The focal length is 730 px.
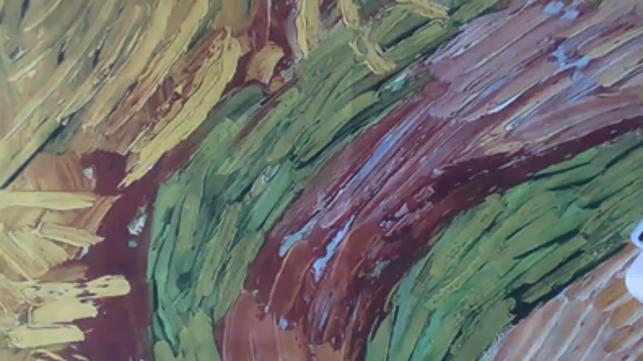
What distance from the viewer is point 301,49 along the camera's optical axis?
42.6cm

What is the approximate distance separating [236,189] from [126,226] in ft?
0.22

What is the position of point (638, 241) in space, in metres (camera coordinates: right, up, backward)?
(0.182, -0.035, -0.412)

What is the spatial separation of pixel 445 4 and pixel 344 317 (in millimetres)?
191

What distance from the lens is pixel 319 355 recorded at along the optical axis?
425mm

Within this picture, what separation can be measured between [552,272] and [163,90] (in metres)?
0.25

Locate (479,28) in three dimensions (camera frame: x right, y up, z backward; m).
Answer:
(0.092, 0.088, -0.421)

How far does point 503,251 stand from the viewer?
420 mm

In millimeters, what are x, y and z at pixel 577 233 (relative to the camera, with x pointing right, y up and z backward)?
(148, -31, -418)

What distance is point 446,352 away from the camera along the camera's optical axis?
42.1 centimetres

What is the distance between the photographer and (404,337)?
0.42m

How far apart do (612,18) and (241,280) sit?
26.3 centimetres

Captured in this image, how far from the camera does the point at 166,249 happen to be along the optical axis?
16.88 inches

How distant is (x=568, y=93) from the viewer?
419mm

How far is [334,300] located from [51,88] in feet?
0.66

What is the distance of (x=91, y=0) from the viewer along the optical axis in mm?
430

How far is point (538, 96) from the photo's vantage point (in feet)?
1.38

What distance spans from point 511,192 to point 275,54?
158 mm
